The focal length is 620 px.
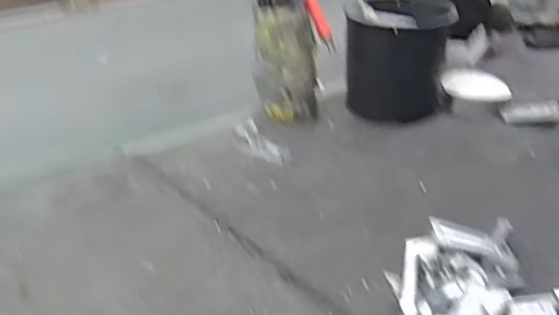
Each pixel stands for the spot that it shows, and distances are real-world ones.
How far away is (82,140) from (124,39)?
531mm

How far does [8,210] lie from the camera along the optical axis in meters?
0.820

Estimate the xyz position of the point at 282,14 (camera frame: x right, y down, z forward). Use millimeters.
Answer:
(6, -222, 978)

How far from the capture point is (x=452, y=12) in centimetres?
99.3

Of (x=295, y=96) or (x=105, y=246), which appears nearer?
(x=105, y=246)

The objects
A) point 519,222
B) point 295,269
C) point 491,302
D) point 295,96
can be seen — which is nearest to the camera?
point 491,302

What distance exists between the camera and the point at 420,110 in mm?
1072

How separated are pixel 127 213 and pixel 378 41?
0.476 m

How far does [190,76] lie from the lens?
3.727ft

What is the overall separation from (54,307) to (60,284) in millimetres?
34

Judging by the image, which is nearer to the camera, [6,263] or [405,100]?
[6,263]

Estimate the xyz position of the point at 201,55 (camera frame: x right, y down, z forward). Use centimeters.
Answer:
(-15.0, -19.6, 122.4)

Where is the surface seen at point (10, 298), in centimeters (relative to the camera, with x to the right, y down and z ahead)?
(-28.5, 15.0, 66.8)

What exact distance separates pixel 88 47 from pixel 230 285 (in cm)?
90.0

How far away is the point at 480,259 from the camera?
0.669m

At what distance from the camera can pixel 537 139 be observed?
3.240 feet

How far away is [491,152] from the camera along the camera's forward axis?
0.960 m

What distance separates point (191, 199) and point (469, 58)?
62.4 cm

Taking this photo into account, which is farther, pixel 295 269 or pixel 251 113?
pixel 251 113

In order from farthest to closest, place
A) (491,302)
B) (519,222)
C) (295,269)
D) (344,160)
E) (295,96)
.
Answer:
1. (295,96)
2. (344,160)
3. (519,222)
4. (295,269)
5. (491,302)

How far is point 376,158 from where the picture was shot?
0.937m

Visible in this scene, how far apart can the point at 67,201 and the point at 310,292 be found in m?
0.356

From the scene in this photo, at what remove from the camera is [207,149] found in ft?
3.103
